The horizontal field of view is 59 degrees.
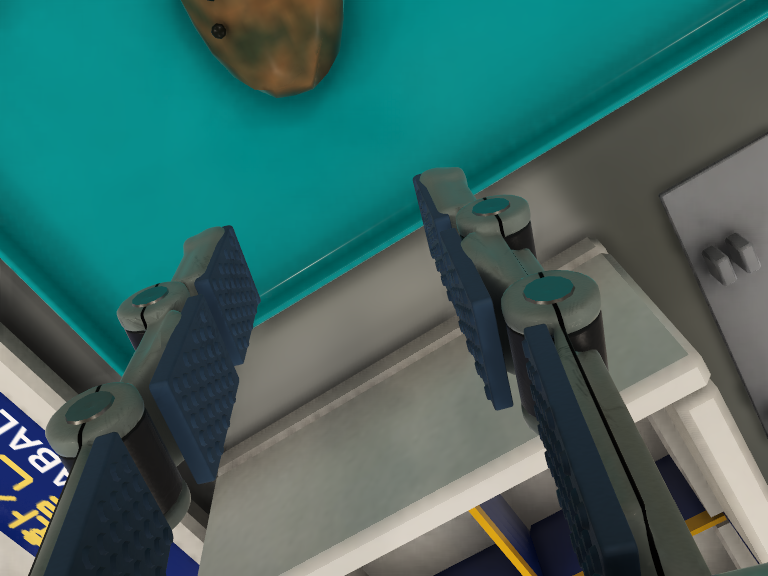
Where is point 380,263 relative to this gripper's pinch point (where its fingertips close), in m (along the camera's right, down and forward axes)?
(0.011, -0.007, 0.118)

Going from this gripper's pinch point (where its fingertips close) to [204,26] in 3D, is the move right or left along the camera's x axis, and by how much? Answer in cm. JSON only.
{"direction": "left", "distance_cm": 4.5}

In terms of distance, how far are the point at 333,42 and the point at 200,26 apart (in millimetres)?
43

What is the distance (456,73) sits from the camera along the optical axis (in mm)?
250

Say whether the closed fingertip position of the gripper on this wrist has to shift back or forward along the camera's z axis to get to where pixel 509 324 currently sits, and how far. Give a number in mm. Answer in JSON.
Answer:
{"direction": "back", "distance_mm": 58}

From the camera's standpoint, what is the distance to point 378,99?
0.828ft

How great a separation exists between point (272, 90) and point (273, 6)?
0.095 ft

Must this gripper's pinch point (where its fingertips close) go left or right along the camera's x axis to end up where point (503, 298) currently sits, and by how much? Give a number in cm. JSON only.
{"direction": "right", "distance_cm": 3.2}

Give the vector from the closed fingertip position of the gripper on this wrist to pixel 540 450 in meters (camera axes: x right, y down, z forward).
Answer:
(0.062, 0.055, 0.046)

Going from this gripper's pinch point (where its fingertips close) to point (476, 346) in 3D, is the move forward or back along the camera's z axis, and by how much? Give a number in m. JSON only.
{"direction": "back", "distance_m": 0.041}

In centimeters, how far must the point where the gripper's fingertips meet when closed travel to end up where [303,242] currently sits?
10.9

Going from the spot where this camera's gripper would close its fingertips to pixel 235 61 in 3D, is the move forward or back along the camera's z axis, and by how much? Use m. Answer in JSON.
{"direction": "forward", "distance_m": 0.054}

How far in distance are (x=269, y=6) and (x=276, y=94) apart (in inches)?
1.20

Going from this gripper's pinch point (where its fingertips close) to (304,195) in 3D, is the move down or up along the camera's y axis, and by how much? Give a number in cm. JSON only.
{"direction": "up", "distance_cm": 3.2}

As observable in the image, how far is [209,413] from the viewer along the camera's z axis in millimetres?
135

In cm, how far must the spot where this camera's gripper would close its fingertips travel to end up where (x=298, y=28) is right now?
9.3

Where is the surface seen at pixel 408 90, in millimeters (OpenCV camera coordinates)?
(9, -73, 252)

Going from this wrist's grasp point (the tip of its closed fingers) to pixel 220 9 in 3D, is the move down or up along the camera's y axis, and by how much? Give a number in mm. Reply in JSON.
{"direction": "up", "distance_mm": 83}

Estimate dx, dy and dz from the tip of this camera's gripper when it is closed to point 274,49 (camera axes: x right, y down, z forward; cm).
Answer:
(-2.3, -7.3, 4.9)

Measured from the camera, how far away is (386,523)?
0.746ft
